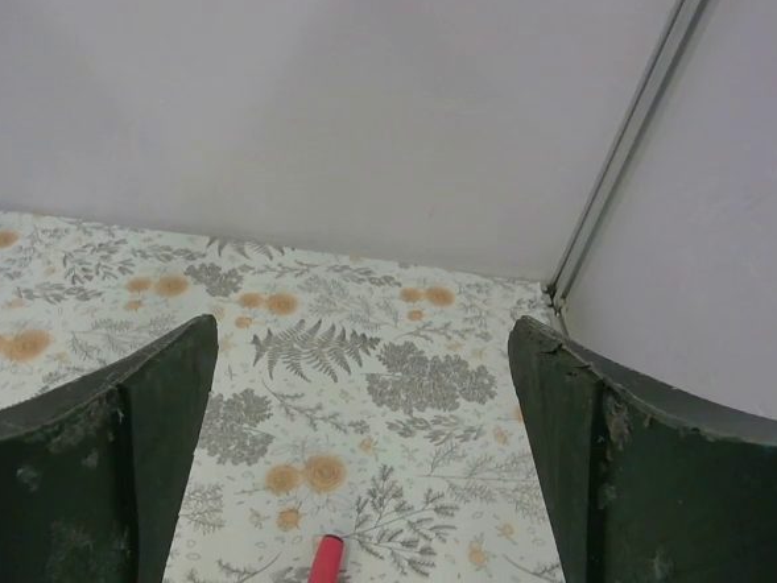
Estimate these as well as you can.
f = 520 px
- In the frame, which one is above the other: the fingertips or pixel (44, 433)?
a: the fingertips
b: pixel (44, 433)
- a
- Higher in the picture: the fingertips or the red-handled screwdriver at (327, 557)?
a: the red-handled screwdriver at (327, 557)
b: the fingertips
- b
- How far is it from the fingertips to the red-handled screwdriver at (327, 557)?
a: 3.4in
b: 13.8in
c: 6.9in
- b
